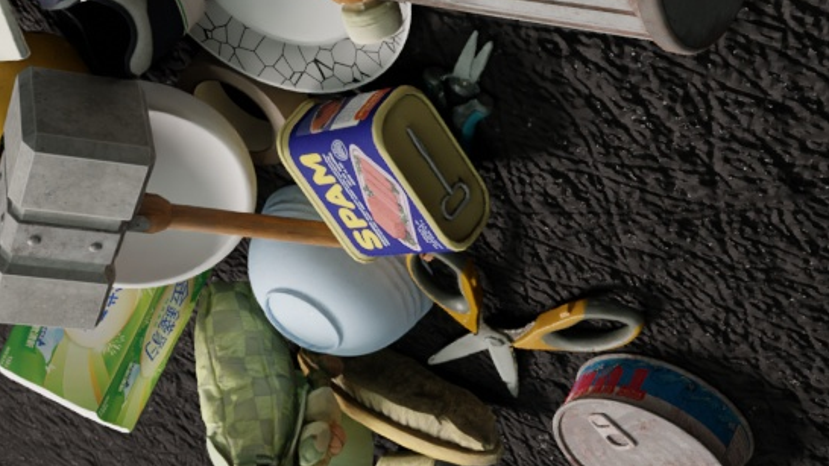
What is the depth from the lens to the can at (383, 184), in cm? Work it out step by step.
Opposite edges: (331, 98), (438, 254)
True size across the view ≈ 12.1 cm
Size in the image = sqrt((438 - 331)^2 + (254 - 98)^2) = 189 px
Focal length ≈ 1390 px
Distance = focal length * true size / size in the image = 1390 * 12.1 / 189 = 89.0 cm
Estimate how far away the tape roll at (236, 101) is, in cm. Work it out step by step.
Opposite edges: (181, 72), (292, 116)
True size across the view ≈ 8.3 cm
Size in the image = sqrt((292 - 181)^2 + (116 - 72)^2) = 119 px
Distance = focal length * true size / size in the image = 1390 * 8.3 / 119 = 96.9 cm
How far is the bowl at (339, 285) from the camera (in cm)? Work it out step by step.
Opposite edges: (265, 200), (427, 312)
True size across the view ≈ 14.9 cm
Size in the image = sqrt((427 - 265)^2 + (312 - 200)^2) = 197 px
Distance = focal length * true size / size in the image = 1390 * 14.9 / 197 = 105.1 cm
